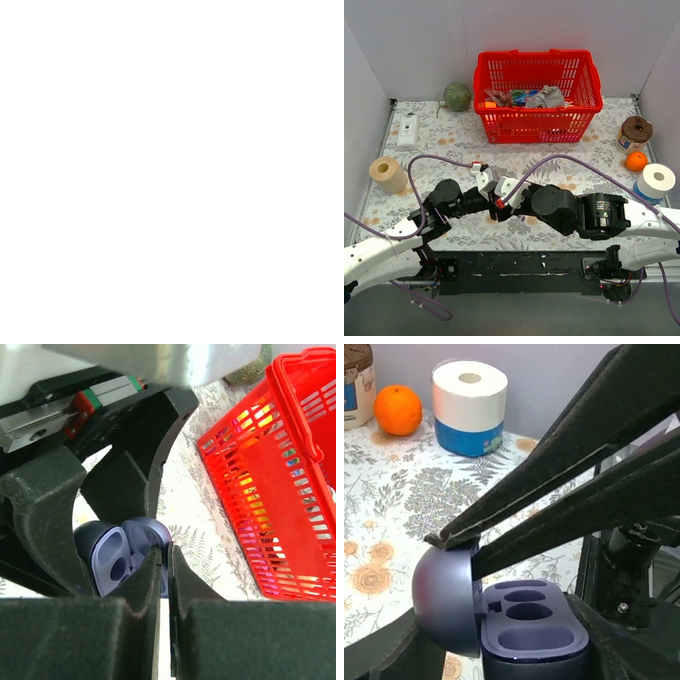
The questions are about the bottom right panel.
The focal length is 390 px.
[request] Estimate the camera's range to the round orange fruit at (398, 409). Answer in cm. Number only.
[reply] 59.0
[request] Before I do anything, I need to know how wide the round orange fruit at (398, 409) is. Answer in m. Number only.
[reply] 0.074
